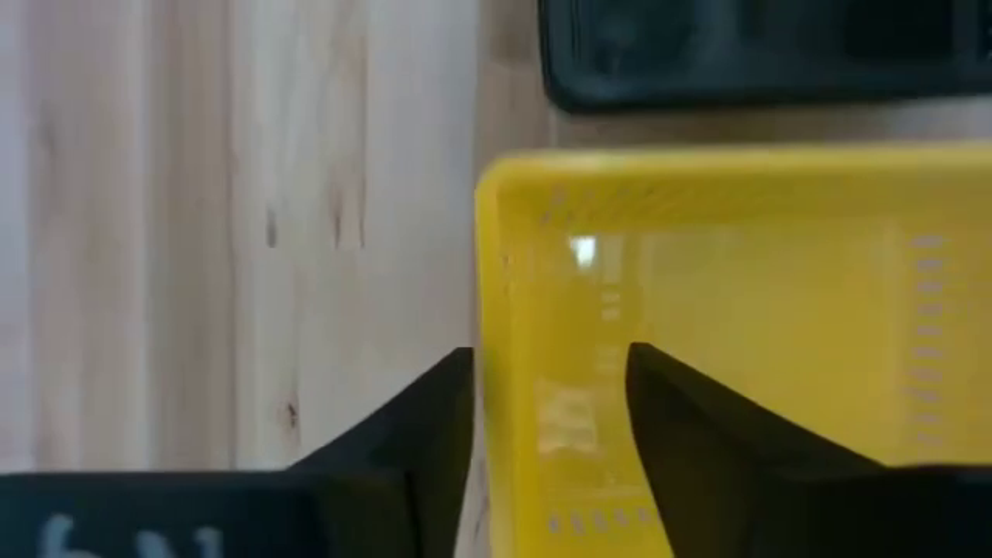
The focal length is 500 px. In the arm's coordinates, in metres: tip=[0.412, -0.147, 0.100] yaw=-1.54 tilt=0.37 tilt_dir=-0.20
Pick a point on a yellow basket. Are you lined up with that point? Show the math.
Yellow basket: pixel (791, 262)
Going straight down, the gripper lands at: (516, 337)
Offset right in the image ≈ 0.099 m
Offset up in the image ≈ 0.026 m
Image right, in the arm's axes = (cos(yaw), sin(yaw)) = (cos(-1.54), sin(-1.54)) = (0.031, -1.000)
Image up, in the arm's axes = (-sin(yaw), cos(yaw)) = (1.000, 0.031)
Move = offset right * image right + offset up * image up = 0.099 * (0.031, -1.000) + 0.026 * (1.000, 0.031) = (0.029, -0.098) m
Goal = tip + move = (0.412, -0.147) + (0.029, -0.098) = (0.441, -0.245) m
Distance to move = sqrt(0.029^2 + (-0.098)^2) = 0.102 m
Lined up (within 0.02 m)? 0.102 >= 0.02, so no
